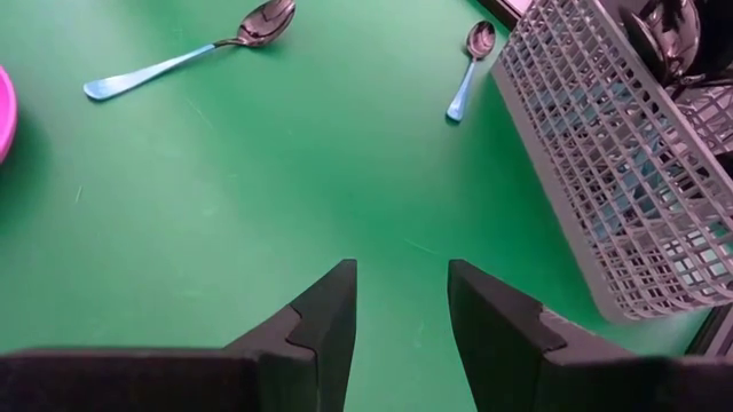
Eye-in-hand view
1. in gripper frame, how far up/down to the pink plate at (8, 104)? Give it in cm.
Shift 3.4 centimetres up.
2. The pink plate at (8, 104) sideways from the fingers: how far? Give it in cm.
About 25.1 centimetres left, I think.
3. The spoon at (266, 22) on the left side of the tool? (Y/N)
Y
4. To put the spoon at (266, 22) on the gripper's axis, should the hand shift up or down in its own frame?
Go up.
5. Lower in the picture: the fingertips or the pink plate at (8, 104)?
In the picture, the fingertips appear lower than the pink plate at (8, 104).
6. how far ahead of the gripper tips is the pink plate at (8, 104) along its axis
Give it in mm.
I'd say 158 millimetres.
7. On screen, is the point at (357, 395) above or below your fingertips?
The point at (357, 395) appears below the fingertips in the camera image.
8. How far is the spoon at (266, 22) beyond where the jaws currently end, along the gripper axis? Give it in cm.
The spoon at (266, 22): 30.0 centimetres.
